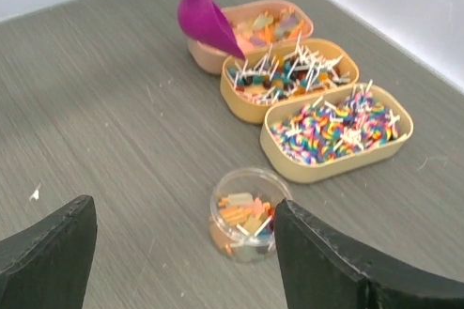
<question>Distance the end effector must still advance to come level with the scoop at <207, 27>? Reply in plain English.</question>
<answer>Approx. 29.2 centimetres.</answer>
<question>Figure out whether the scoop at <207, 27> lies left or right of the hand. Reply in plain English.</question>
<answer>Pretty sure it's right.</answer>
